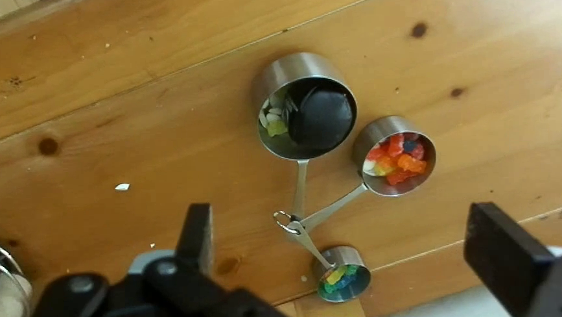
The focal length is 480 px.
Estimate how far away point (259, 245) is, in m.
0.52
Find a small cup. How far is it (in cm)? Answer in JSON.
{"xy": [303, 66], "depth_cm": 37.7}
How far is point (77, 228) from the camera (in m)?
0.48
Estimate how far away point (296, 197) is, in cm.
45.4
